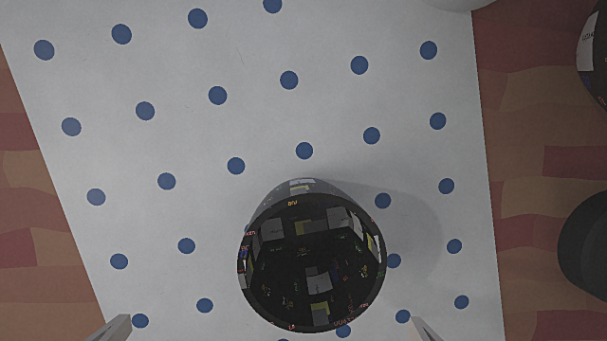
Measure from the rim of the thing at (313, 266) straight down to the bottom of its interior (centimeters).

about 5.8 cm

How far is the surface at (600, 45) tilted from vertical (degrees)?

about 28 degrees

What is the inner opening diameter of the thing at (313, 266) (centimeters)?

about 7.1 cm

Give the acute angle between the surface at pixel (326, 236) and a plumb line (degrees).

about 90 degrees

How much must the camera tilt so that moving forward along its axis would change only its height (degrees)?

about 10 degrees

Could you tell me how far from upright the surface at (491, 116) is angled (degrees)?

about 90 degrees

